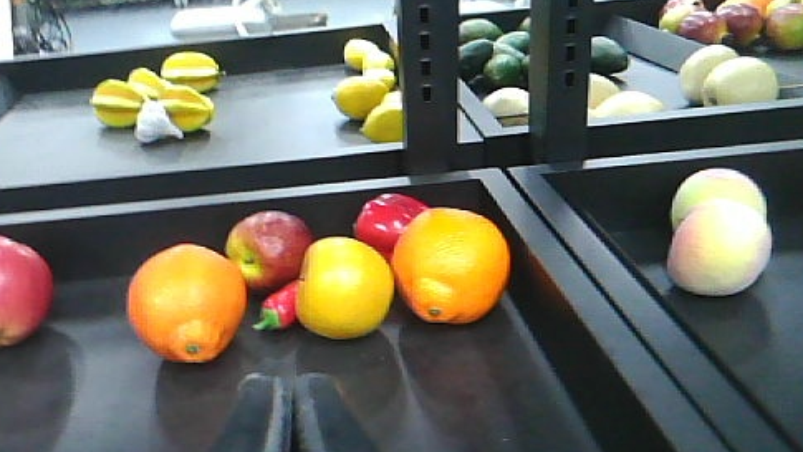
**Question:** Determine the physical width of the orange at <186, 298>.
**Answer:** 9.1 cm

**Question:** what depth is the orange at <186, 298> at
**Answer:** 61.0 cm

